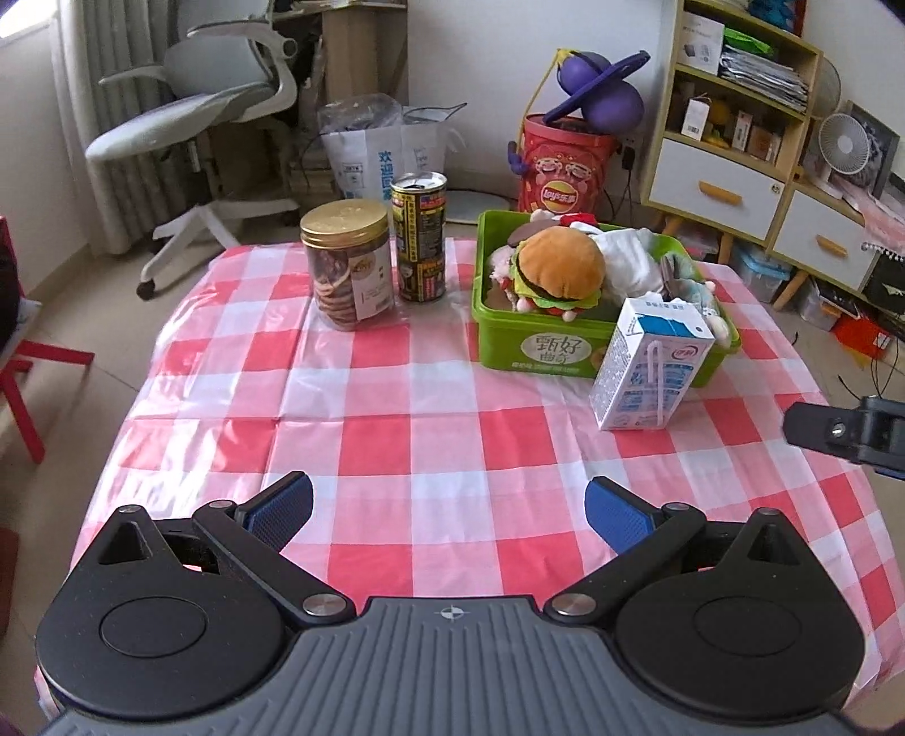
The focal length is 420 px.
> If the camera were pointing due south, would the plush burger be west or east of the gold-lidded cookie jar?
West
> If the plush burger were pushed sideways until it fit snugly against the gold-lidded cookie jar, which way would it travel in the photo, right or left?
Left
